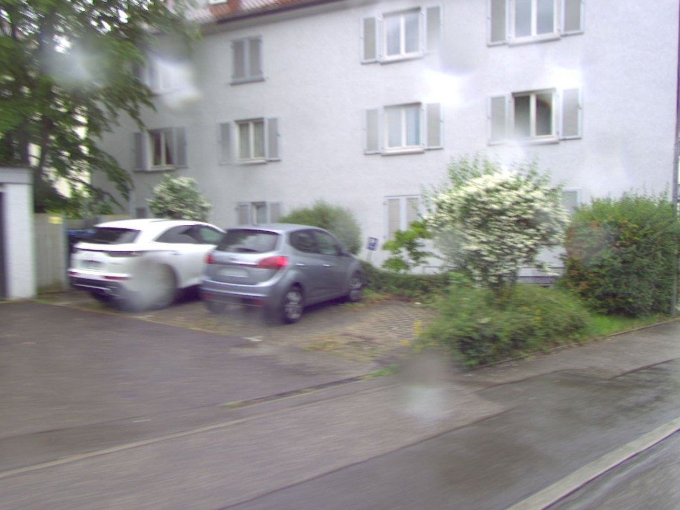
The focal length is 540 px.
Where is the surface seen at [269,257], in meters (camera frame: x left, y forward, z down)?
(1.15, 8.66, 0.04)

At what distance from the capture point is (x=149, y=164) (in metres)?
23.7

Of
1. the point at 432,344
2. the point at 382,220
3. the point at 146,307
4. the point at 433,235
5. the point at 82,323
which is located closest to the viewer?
the point at 432,344

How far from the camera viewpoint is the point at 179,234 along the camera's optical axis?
398 inches

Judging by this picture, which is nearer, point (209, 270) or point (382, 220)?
point (209, 270)

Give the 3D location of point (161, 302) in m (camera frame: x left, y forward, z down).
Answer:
(3.30, 9.64, 0.85)

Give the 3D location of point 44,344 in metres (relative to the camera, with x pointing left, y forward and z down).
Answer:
(3.81, 6.58, 1.11)

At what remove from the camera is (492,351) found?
285 inches

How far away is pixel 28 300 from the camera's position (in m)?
10.1

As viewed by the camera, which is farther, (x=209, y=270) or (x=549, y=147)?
(x=549, y=147)

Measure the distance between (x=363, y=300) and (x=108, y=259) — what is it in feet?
16.8

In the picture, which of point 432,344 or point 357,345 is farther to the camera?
point 357,345

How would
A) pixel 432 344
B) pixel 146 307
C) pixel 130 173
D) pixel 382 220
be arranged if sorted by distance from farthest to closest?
pixel 130 173, pixel 382 220, pixel 146 307, pixel 432 344

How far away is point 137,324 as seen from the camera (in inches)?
320

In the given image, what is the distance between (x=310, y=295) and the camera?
9.56 metres

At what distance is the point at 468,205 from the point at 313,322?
3024 mm

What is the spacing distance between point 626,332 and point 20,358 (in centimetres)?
1016

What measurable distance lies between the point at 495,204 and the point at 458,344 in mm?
2174

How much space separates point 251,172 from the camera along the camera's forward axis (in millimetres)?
18358

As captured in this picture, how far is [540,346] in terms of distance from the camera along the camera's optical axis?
323 inches

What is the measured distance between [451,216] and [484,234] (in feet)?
1.78

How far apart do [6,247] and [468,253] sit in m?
8.82

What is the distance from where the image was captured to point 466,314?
691 cm
